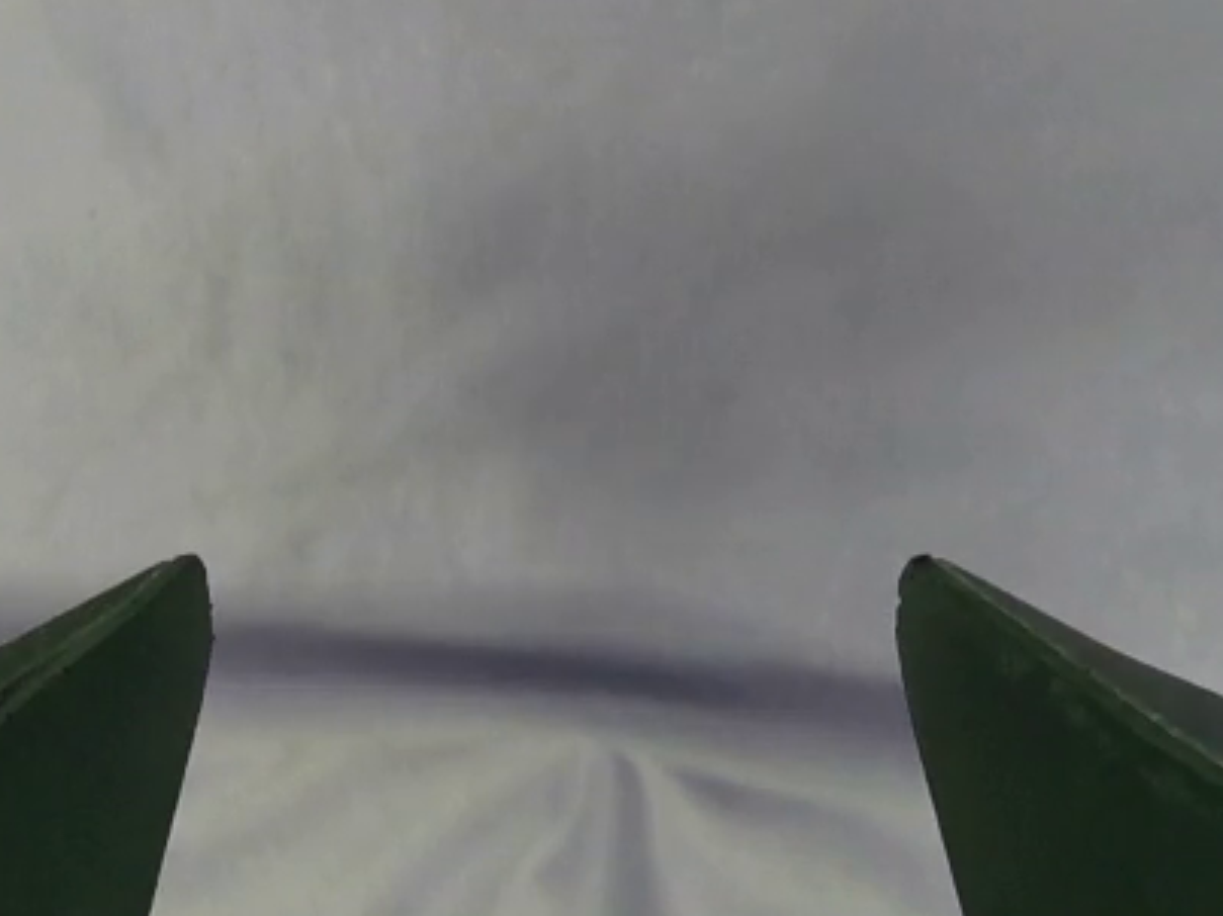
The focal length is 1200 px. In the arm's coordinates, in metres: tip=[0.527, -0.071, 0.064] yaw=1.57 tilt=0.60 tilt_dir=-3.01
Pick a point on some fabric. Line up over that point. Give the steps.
Fabric: at (553, 180)
Where the gripper would land: (580, 468)
Gap right in the image ≈ -0.004 m
Gap up in the image ≈ 0.046 m
Image right, in the arm's axes = (cos(yaw), sin(yaw)) = (cos(1.57), sin(1.57)) = (0.001, 1.000)
Image up, in the arm's axes = (-sin(yaw), cos(yaw)) = (-1.000, 0.001)
Move = gap right · image right + gap up · image up = -0.004 · (0.001, 1.000) + 0.046 · (-1.000, 0.001) = (-0.046, -0.004) m
Target = tip + move = (0.527, -0.071) + (-0.046, -0.004) = (0.481, -0.075) m
Distance to move = √((-0.046)² + (-0.004)²) = 0.046 m
Already lined up (within 0.02 m)? 0.046 ≥ 0.02, so no
